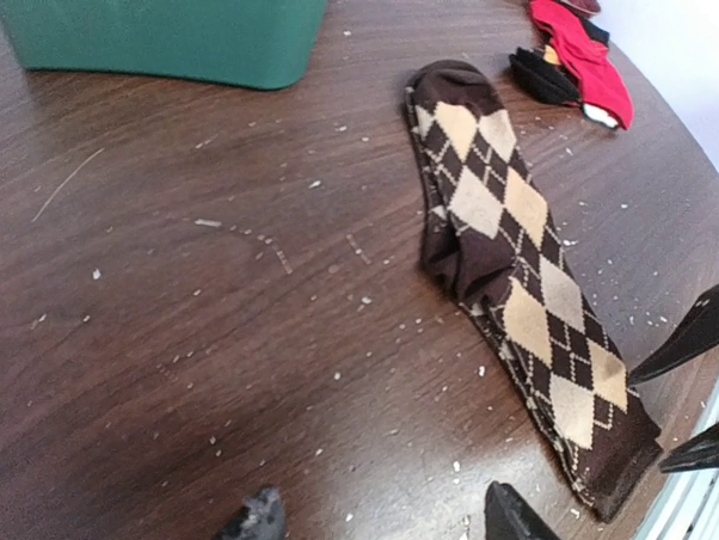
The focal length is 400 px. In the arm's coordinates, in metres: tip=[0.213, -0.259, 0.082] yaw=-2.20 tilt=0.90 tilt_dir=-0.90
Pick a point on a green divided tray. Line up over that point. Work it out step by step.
Green divided tray: at (241, 42)
Spot straight below the gripper: (331, 487)
Gap right in the image ≈ -0.075 m
Gap up in the image ≈ 0.211 m
Image right, in the arm's axes = (cos(yaw), sin(yaw)) = (cos(-2.20), sin(-2.20)) = (-0.589, -0.808)
Image up, in the arm's axes = (-sin(yaw), cos(yaw)) = (0.808, -0.589)
Move = gap right * image right + gap up * image up = -0.075 * (-0.589, -0.808) + 0.211 * (0.808, -0.589) = (0.215, -0.064) m
Goal = tip + move = (0.213, -0.259) + (0.215, -0.064) = (0.428, -0.323) m
Distance to move = sqrt(0.215^2 + (-0.064)^2) = 0.224 m
Lined up before the move (within 0.02 m)? 0.224 >= 0.02, so no
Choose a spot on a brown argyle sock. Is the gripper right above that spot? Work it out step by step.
Brown argyle sock: at (491, 239)
Spot straight below the gripper: (331, 487)
Gap right in the image ≈ 0.078 m
Gap up in the image ≈ 0.126 m
Image right, in the arm's axes = (cos(yaw), sin(yaw)) = (cos(-2.20), sin(-2.20)) = (-0.589, -0.808)
Image up, in the arm's axes = (-sin(yaw), cos(yaw)) = (0.808, -0.589)
Move = gap right * image right + gap up * image up = 0.078 * (-0.589, -0.808) + 0.126 * (0.808, -0.589) = (0.056, -0.137) m
Goal = tip + move = (0.213, -0.259) + (0.056, -0.137) = (0.269, -0.396) m
Distance to move = sqrt(0.056^2 + (-0.137)^2) = 0.148 m
Lined up (within 0.02 m)? 0.148 >= 0.02, so no
